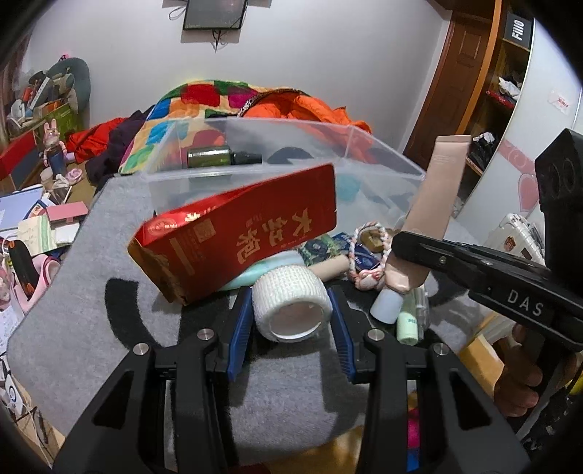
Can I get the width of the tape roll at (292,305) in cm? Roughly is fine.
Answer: 4 centimeters
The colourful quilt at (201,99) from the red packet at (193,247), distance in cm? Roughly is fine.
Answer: 78 centimeters
